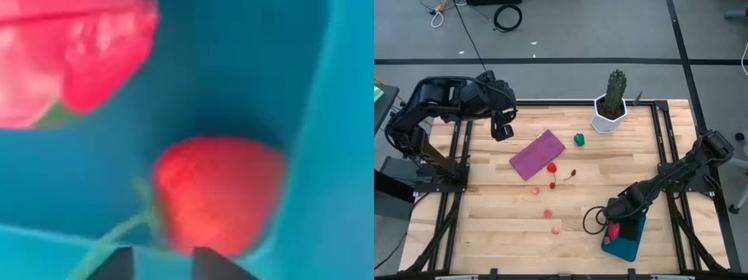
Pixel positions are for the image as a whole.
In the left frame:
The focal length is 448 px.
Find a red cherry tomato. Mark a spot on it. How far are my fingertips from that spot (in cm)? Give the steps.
Where the fingertips would meet: at (169, 260), depth ≈ 10.9 cm
Red cherry tomato: at (219, 193), depth ≈ 13.5 cm
Forward = object depth − fingertip depth = 13.5 − 10.9 = 2.6 cm
Right of the fingertips ≈ 1.8 cm
Down from the fingertips ≈ -1.6 cm
Straight-line distance = √(forward² + right² + down²) = √(2.6² + 1.8² + (-1.6)²) = 3.5 cm
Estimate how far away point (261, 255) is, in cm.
17.2
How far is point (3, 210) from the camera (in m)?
0.19
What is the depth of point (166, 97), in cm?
15.0
